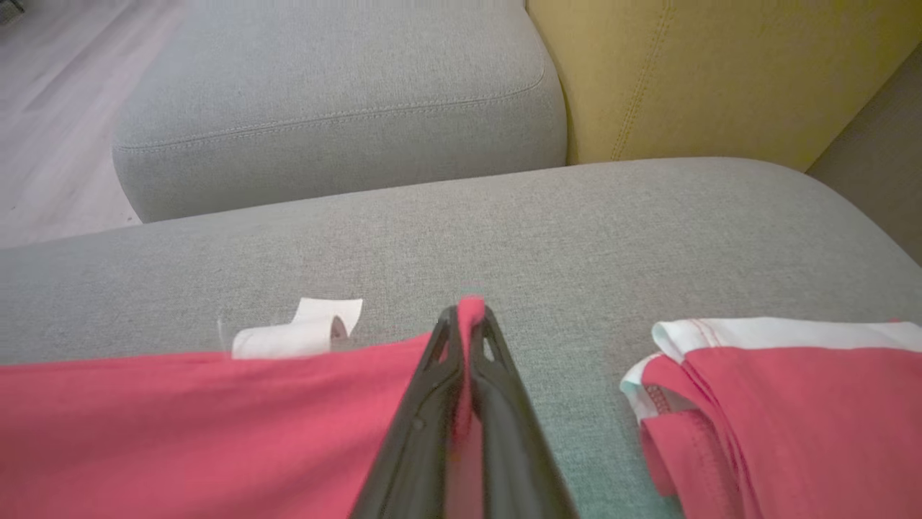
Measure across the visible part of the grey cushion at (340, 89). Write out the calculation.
Physical size ≈ 50.5 cm
Endpoints: (120, 119), (550, 61)
Apparent size = √((550 − 120)² + (119 − 61)²) = 434 px
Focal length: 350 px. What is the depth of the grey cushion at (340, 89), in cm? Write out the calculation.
Depth = focal length × physical size ÷ apparent size = 350 × 50.5 ÷ 434 = 40.7 cm
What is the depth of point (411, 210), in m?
0.248
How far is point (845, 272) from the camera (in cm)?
20.5
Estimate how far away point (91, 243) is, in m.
0.251
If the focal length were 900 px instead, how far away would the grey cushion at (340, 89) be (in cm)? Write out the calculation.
Depth = focal length × physical size ÷ apparent size = 900 × 50.5 ÷ 434 = 104.7 cm
